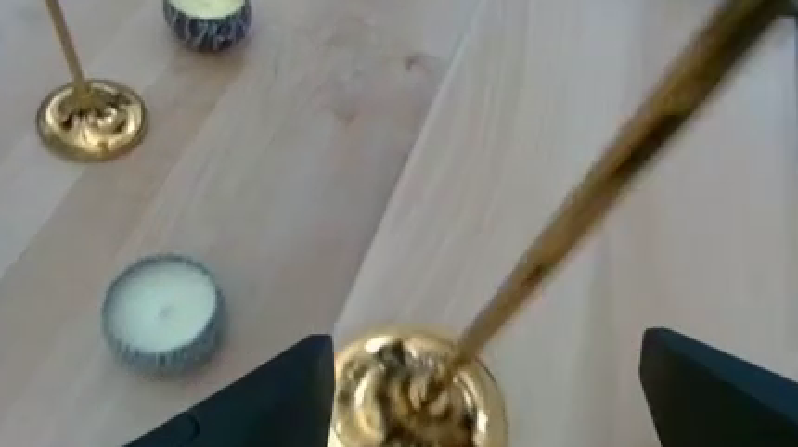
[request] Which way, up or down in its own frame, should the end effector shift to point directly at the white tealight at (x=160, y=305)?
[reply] down
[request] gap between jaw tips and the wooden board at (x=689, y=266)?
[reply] about 19.2 centimeters
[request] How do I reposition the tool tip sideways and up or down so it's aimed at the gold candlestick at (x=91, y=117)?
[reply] left by 23.2 centimeters and up by 0.2 centimeters
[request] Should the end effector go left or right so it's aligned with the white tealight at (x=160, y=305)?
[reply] left
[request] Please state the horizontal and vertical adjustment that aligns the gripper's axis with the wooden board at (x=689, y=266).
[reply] right by 10.6 centimeters and down by 4.4 centimeters
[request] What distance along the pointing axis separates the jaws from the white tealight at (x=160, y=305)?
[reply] about 19.7 centimeters
